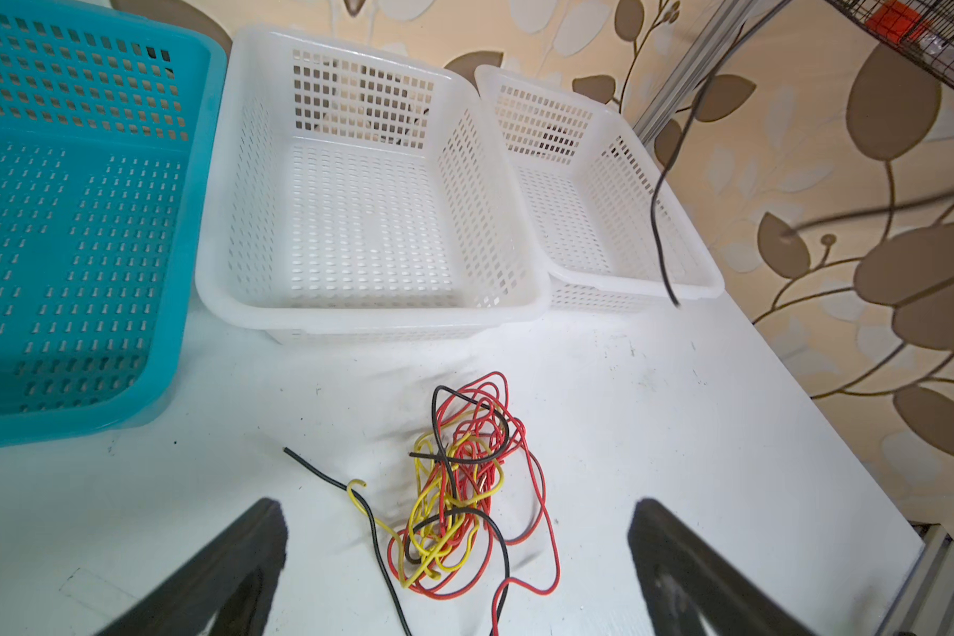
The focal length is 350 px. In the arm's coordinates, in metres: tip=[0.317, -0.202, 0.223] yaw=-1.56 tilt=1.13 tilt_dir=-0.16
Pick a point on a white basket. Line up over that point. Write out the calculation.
White basket: pixel (366, 230)
Spot straight below the gripper: (359, 571)
Gap right in the picture ≈ -0.040 m
Gap up in the picture ≈ 0.301 m
Picture right, in the arm's axes = (cos(yaw), sin(yaw)) = (cos(-1.56), sin(-1.56)) = (0.011, -1.000)
Picture up, in the arm's axes = (-sin(yaw), cos(yaw)) = (1.000, 0.011)
Move = gap right · picture right + gap up · picture up = -0.040 · (0.011, -1.000) + 0.301 · (1.000, 0.011) = (0.301, 0.043) m
Target = tip + move = (0.317, -0.202) + (0.301, 0.043) = (0.618, -0.159) m
Length of the move = √(0.301² + 0.043²) = 0.304 m
Lined up before moving (within 0.02 m)? 0.304 ≥ 0.02, so no
